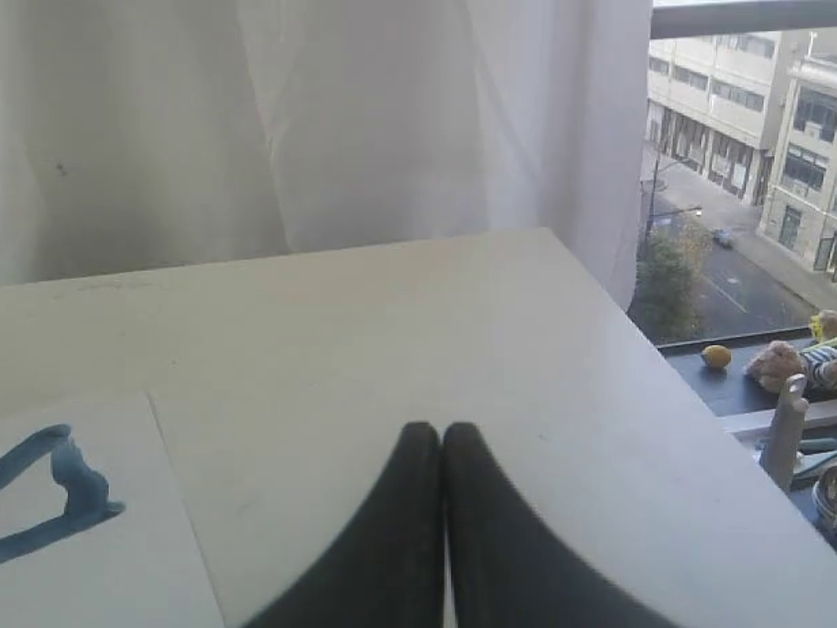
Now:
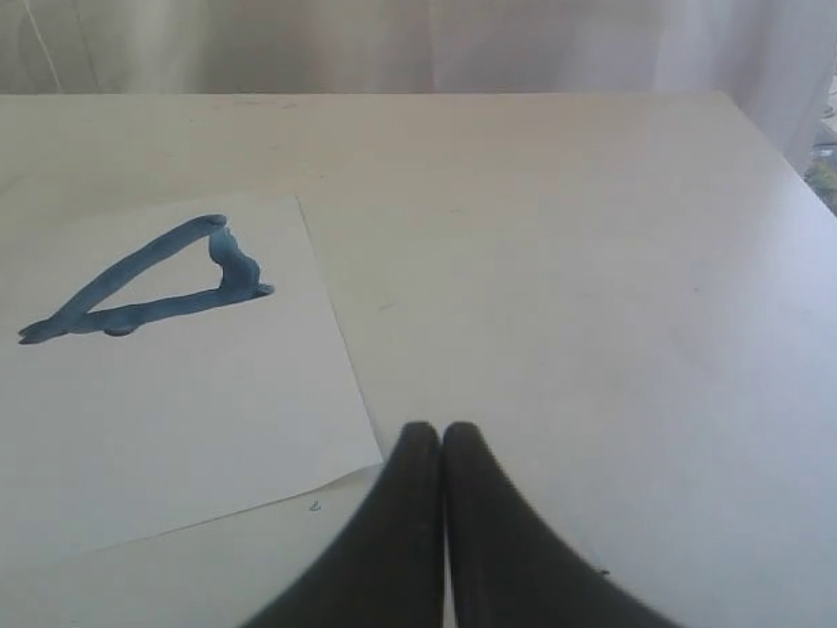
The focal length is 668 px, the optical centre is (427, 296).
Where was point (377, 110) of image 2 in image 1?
[228, 278]
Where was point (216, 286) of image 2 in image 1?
[61, 512]
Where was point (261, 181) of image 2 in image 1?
[108, 376]
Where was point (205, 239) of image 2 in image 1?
[47, 457]
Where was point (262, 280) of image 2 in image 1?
[111, 498]
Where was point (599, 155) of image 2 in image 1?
[443, 302]
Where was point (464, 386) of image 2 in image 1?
hidden
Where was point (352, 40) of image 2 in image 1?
[198, 209]
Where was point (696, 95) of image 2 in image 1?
[522, 230]
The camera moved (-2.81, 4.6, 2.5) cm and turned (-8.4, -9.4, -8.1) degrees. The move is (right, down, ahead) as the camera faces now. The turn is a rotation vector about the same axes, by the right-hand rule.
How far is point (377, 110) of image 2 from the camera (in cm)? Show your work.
In image 1: (228, 278)
Lens distortion: small
Without the rotation = (228, 278) rotated by (8.4, 9.4, 8.1) degrees = (351, 161)
Parallax in y = 161 - 110 = 51 px
Pixels from centre = 161 - 296 = -135 px
Depth = (focal length × move down - pixels from centre × move ahead) / parallax = (668 × 4.6 - (-135) × 2.5) / 51 = (3072.8 - (-337.5)) / 51 = 3410.3 / 51 = 66.9 cm
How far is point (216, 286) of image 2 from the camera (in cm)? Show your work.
In image 1: (61, 512)
Lens distortion: small
Without the rotation = (61, 512) rotated by (8.4, 9.4, 8.1) degrees = (184, 356)
Parallax in y = 356 - 286 = 70 px
Pixels from centre = 356 - 296 = 60 px
Depth = (focal length × move down - pixels from centre × move ahead) / parallax = (668 × 4.6 - 60 × 2.5) / 70 = (3072.8 - 150) / 70 = 2922.8 / 70 = 41.8 cm
